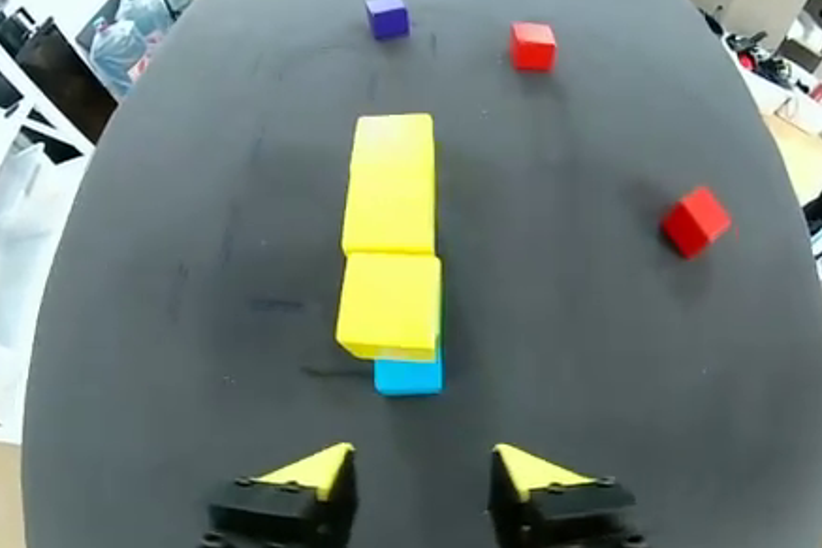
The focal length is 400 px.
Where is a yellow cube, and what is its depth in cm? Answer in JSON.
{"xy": [390, 311], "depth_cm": 12.5}
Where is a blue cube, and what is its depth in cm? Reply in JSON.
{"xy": [397, 377], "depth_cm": 17.8}
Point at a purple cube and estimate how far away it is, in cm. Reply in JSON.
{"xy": [386, 10], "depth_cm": 26.5}
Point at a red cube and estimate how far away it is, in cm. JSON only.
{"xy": [695, 225], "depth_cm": 19.6}
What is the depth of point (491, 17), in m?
0.300
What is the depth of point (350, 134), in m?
0.259
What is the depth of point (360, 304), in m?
0.126
